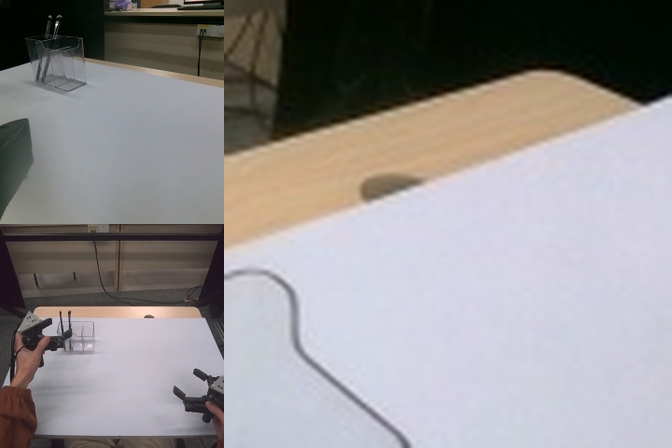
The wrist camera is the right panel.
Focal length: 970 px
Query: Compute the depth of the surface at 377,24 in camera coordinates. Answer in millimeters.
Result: 1593
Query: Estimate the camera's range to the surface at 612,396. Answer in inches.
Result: 15.7
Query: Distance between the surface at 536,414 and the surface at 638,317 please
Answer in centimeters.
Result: 9.4
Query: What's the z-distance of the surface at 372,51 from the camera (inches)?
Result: 63.9
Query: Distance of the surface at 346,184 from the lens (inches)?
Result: 21.6
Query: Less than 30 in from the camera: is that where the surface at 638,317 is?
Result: yes
